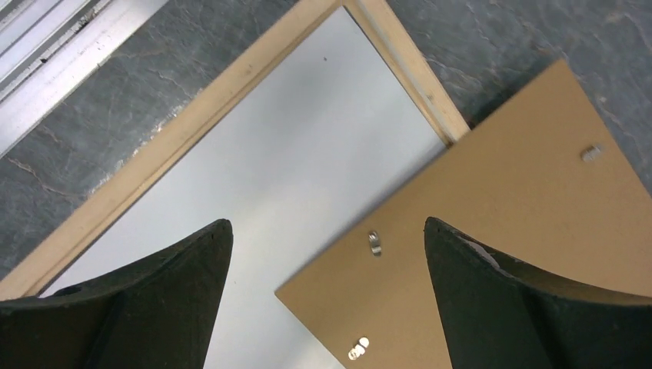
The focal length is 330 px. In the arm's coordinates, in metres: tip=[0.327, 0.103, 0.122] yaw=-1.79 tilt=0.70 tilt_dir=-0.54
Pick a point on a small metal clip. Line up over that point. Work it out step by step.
Small metal clip: at (374, 238)
Where the gripper would land: (290, 178)
Offset right in the picture ~ 0.068 m
Offset up in the picture ~ -0.054 m
Picture right, in the arm's axes = (cos(yaw), sin(yaw)) = (cos(-1.79), sin(-1.79)) = (-0.217, -0.976)
Picture up, in the arm's axes = (-sin(yaw), cos(yaw)) = (0.976, -0.217)
Move = offset right * picture right + offset up * picture up = 0.068 * (-0.217, -0.976) + (-0.054) * (0.976, -0.217) = (-0.067, -0.055) m
New position = tip + move = (0.327, 0.103) + (-0.067, -0.055) = (0.260, 0.048) m
Length of the move = sqrt((-0.067)**2 + (-0.055)**2) = 0.087 m
Lined up before the move (within 0.02 m)? 0.087 >= 0.02, so no
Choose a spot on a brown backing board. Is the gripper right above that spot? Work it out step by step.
Brown backing board: at (555, 207)
Where the gripper would land: (290, 178)
Offset right in the picture ~ 0.239 m
Offset up in the picture ~ -0.037 m
Picture right, in the arm's axes = (cos(yaw), sin(yaw)) = (cos(-1.79), sin(-1.79)) = (-0.217, -0.976)
Picture up, in the arm's axes = (-sin(yaw), cos(yaw)) = (0.976, -0.217)
Move = offset right * picture right + offset up * picture up = 0.239 * (-0.217, -0.976) + (-0.037) * (0.976, -0.217) = (-0.088, -0.225) m
New position = tip + move = (0.327, 0.103) + (-0.088, -0.225) = (0.239, -0.122) m
Length of the move = sqrt((-0.088)**2 + (-0.225)**2) = 0.242 m
Lined up (within 0.02 m)? 0.242 >= 0.02, so no
